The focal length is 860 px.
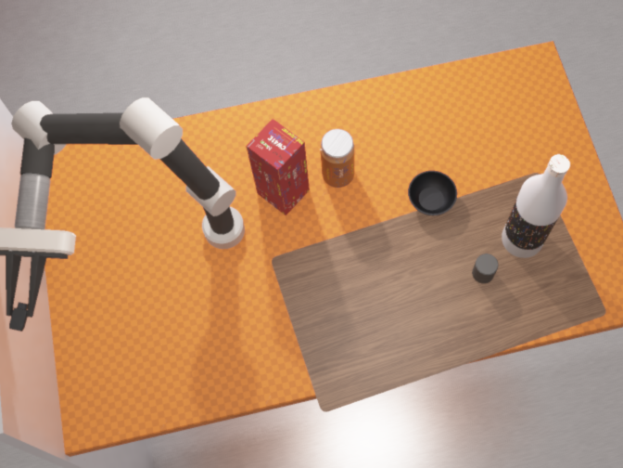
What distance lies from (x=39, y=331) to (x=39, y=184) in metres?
0.325

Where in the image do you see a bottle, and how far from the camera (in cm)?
(536, 210), 136.9 cm

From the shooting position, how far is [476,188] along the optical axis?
1603mm

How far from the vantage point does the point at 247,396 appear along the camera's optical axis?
1.473 meters

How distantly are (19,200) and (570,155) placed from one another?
988mm

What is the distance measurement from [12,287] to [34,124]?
0.232 meters

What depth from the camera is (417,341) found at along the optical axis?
4.908ft

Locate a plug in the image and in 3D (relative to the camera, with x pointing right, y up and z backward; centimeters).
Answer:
(19,317), at (-41.0, -11.7, -122.7)

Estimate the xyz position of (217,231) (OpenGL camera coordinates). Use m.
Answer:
(-0.167, 0.004, -1.538)

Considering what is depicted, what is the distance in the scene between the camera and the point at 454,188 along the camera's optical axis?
1.571 meters

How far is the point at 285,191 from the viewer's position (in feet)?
4.960

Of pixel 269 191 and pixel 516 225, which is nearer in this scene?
pixel 516 225

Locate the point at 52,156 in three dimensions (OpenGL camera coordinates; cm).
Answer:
(-37.5, 11.2, -126.3)

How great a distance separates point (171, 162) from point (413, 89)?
63.4 centimetres

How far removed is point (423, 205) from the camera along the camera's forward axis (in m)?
1.589

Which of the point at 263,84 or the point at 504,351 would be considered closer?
the point at 504,351

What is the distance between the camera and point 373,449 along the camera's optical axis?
2.168m

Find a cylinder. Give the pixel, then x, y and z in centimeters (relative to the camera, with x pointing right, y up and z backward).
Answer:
[485, 268], at (30.3, -6.1, -148.9)

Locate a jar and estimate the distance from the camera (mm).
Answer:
(337, 158), 1503 mm

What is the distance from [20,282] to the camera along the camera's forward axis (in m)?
1.416
